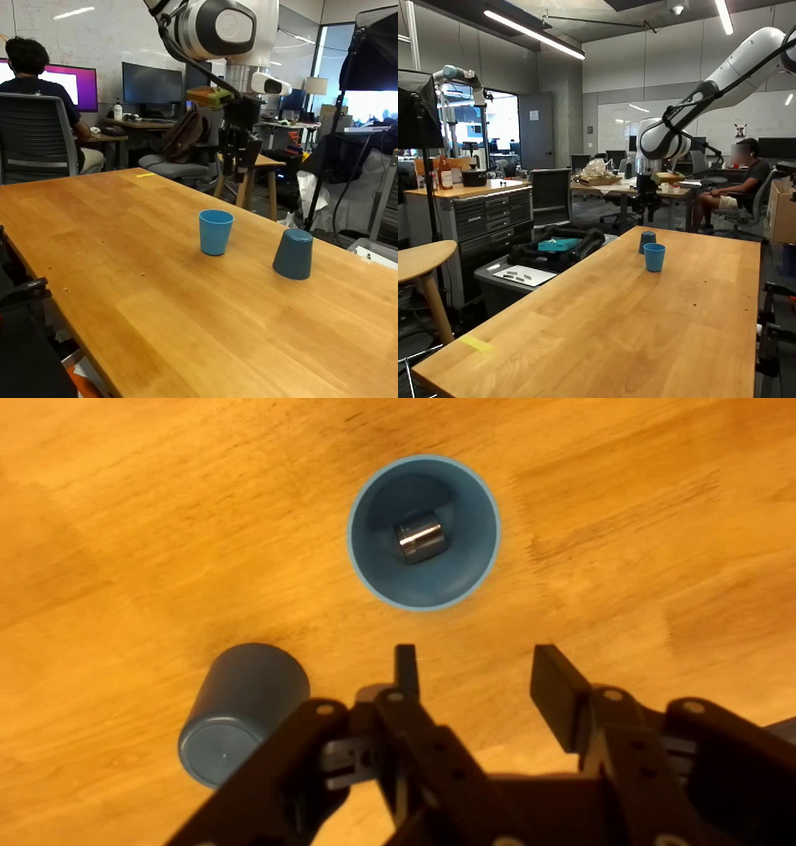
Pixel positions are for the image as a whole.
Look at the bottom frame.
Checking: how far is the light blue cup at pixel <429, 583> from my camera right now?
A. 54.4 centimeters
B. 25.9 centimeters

B

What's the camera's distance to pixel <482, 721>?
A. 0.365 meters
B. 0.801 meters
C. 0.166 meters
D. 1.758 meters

A

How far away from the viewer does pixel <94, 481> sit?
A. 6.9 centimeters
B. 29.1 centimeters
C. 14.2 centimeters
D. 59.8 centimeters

B

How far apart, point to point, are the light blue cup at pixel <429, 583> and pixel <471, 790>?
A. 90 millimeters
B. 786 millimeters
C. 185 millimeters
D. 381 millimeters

C

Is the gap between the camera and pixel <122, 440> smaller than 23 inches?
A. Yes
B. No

A

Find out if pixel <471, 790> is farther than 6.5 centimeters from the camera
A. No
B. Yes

B

